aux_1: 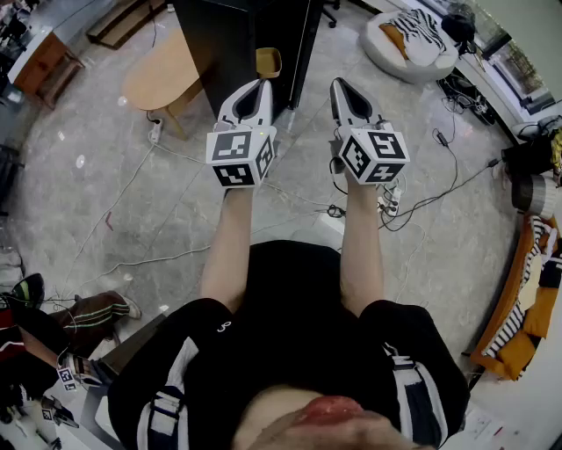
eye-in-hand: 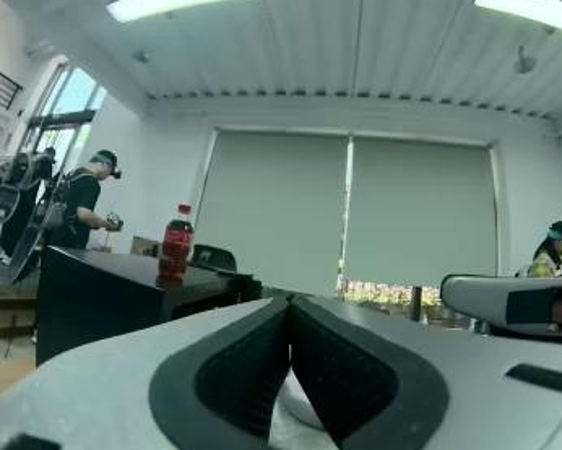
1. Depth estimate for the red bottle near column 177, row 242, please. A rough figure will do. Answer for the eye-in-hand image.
51cm.
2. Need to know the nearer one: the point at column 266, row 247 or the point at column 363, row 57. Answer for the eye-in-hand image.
The point at column 363, row 57.
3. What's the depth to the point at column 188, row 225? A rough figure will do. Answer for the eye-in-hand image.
54cm.
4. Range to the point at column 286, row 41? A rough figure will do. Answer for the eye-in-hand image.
172cm.
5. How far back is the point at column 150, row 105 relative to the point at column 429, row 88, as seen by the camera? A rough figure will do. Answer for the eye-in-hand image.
87cm.
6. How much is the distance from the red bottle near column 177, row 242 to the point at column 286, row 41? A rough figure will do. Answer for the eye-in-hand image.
203cm.
